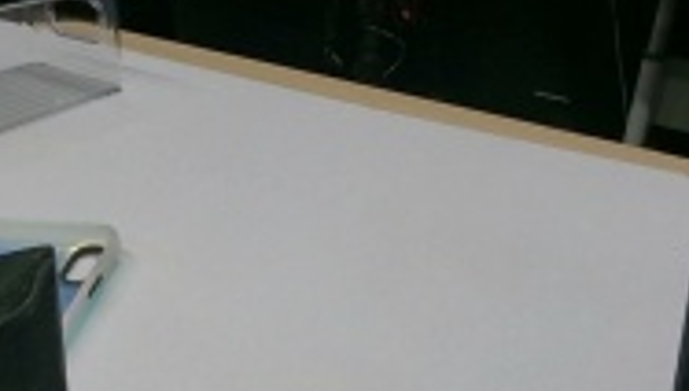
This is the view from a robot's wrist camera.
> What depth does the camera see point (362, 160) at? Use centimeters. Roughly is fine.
46 cm
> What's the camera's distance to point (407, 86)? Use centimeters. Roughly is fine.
214 cm
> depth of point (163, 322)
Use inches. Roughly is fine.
12 in
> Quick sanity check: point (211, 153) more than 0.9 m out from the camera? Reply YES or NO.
NO
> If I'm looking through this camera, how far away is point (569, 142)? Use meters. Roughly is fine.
0.56 m
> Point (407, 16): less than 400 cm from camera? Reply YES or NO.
YES
